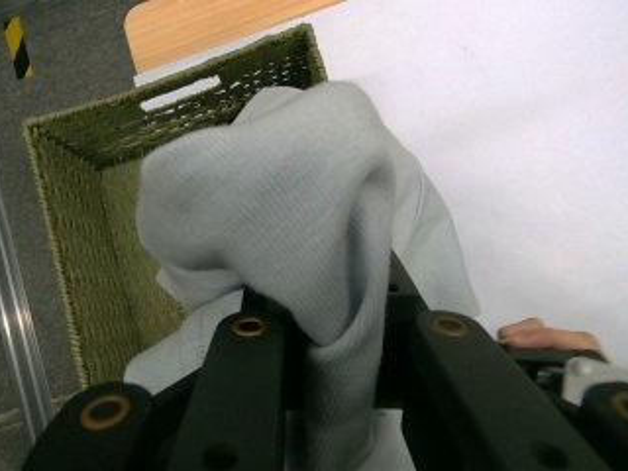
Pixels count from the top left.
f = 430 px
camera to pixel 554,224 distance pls 17.4 in.
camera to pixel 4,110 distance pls 43.4 in.
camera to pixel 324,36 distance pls 18.3 in.
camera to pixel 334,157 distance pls 2.9 in.
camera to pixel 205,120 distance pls 16.6 in.
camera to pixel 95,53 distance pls 43.8 in.
